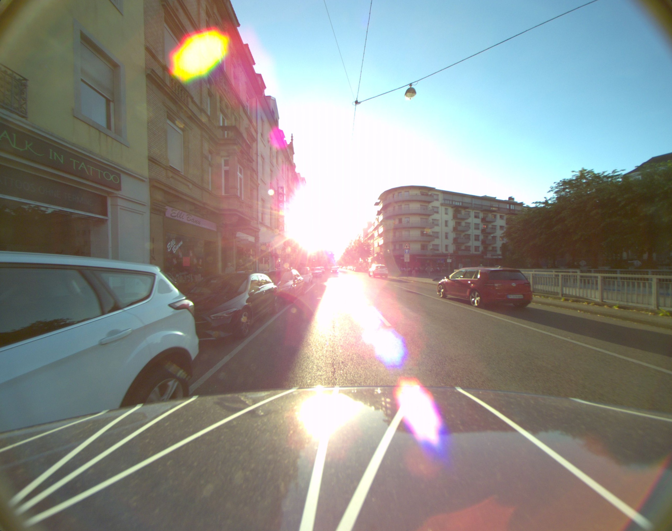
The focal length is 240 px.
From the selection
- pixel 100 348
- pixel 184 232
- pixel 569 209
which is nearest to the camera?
pixel 100 348

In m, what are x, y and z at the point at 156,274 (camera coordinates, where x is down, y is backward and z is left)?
(0.24, -8.47, 6.49)

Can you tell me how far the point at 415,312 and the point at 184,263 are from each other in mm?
10694

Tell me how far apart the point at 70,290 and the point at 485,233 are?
7041 cm

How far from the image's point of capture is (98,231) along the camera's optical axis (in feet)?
22.6

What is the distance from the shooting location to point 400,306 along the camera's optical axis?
942cm

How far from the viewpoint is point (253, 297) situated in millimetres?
5822

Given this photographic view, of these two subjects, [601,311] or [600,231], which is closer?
[601,311]

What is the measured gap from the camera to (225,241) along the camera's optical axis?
14319 millimetres

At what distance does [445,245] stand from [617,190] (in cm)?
3758

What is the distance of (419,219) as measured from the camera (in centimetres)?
5019

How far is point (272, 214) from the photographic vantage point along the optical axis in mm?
24591

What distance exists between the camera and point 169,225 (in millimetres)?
9149

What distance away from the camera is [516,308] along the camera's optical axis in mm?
7180

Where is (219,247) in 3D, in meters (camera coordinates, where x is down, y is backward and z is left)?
(-1.15, -12.98, 6.46)

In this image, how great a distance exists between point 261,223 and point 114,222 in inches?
528

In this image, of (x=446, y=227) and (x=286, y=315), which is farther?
(x=446, y=227)

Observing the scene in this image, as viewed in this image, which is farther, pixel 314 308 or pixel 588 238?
pixel 588 238

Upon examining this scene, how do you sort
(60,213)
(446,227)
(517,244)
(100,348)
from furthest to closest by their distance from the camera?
(446,227)
(517,244)
(60,213)
(100,348)

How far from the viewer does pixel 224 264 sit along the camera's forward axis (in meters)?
14.4

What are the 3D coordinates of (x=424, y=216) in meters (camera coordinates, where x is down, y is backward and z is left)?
(-11.05, -50.73, -18.68)

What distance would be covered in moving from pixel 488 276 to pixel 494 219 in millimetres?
62016

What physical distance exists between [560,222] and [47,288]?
2778 centimetres
